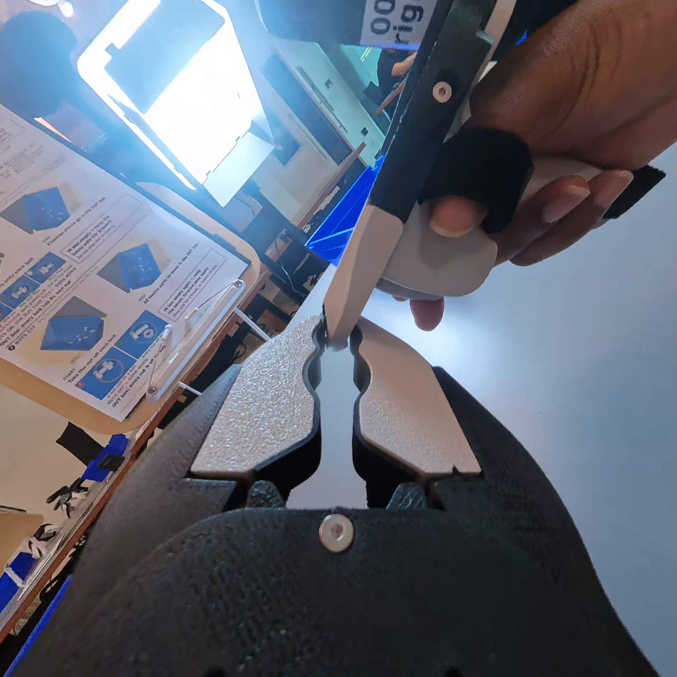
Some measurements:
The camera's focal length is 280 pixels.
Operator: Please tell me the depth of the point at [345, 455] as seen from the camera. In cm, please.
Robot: It's 27.8 cm away.
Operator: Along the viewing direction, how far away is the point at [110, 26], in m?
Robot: Roughly 0.372 m.
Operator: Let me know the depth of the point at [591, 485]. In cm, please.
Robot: Its depth is about 14.0 cm.
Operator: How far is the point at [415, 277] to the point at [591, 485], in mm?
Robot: ~138 mm
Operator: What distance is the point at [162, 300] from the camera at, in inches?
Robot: I'd estimate 16.4 in.
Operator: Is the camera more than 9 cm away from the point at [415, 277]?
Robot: yes
